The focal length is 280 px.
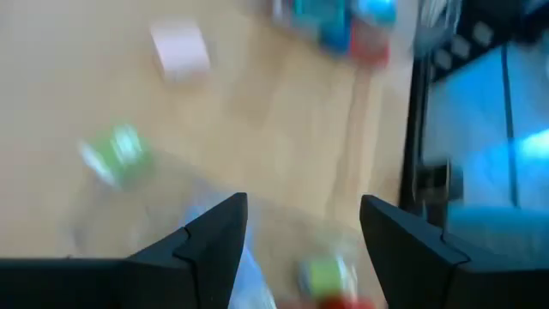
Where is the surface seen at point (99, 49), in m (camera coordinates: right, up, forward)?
(-0.160, 0.097, 0.248)

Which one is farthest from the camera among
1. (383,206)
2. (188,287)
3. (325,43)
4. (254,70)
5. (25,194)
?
(325,43)

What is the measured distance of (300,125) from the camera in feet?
1.014

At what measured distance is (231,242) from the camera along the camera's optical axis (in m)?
0.083

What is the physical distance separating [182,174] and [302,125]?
0.139 metres

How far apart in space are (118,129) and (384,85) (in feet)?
1.076

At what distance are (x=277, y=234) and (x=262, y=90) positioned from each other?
0.498 feet

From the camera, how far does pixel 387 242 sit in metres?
0.083

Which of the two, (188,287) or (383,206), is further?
(383,206)

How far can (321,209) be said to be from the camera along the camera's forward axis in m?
0.291

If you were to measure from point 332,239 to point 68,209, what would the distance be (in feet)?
0.766

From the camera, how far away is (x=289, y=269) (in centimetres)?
26.0

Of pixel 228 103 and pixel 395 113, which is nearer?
pixel 228 103

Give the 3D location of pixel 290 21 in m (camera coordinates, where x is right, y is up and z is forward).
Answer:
(0.016, 0.165, 0.337)

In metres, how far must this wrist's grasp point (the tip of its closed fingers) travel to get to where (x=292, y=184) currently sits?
0.176

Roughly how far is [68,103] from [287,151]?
19.9cm

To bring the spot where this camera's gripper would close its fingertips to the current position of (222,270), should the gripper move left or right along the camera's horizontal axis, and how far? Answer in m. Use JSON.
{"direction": "left", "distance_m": 0.025}

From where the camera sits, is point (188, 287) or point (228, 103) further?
point (228, 103)

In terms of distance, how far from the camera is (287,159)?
291 mm

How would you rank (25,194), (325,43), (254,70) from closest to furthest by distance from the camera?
(25,194), (254,70), (325,43)

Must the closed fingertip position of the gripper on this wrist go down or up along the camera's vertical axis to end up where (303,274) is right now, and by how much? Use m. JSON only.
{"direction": "down", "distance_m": 0.085}

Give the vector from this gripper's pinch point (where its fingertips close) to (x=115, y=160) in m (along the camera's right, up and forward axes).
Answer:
(-0.127, 0.017, 0.091)

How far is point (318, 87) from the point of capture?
33.4 cm

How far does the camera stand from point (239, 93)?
291 millimetres

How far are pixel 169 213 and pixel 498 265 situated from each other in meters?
0.225

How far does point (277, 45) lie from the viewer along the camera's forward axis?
1.073 feet

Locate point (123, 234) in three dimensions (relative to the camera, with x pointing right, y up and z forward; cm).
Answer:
(-12.1, -6.1, 21.7)
